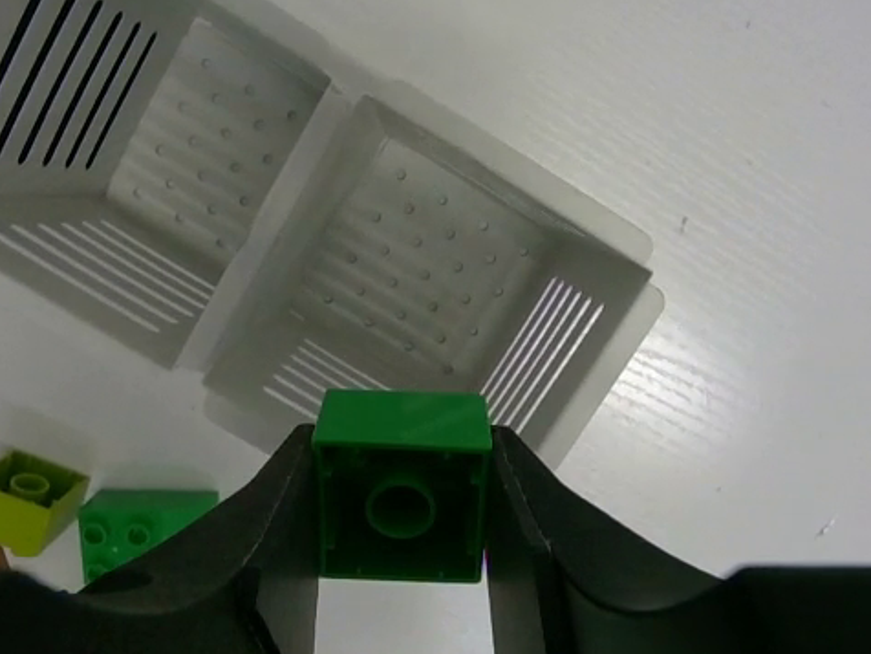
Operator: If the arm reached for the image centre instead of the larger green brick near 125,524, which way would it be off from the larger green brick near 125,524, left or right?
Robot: Right.
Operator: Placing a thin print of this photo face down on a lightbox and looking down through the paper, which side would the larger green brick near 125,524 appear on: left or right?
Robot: Right.
